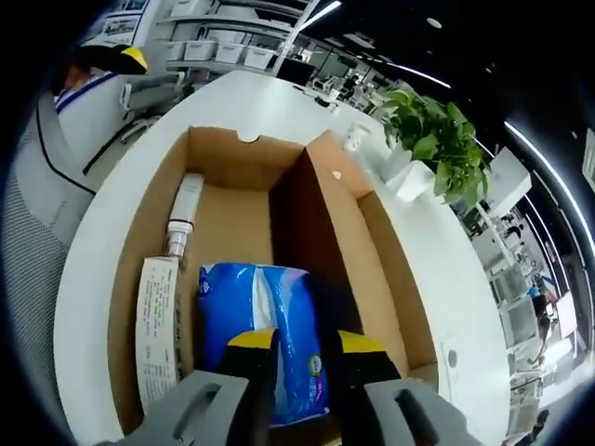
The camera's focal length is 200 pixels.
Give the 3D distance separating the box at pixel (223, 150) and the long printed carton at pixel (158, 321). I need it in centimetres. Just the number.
20.0
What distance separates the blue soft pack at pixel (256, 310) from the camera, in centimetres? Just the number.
12.4
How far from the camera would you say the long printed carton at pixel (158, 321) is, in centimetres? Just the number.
8.7
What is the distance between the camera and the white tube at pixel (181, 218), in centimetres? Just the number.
16.8
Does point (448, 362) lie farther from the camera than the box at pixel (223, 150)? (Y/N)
Y
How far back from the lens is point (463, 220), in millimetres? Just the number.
3140
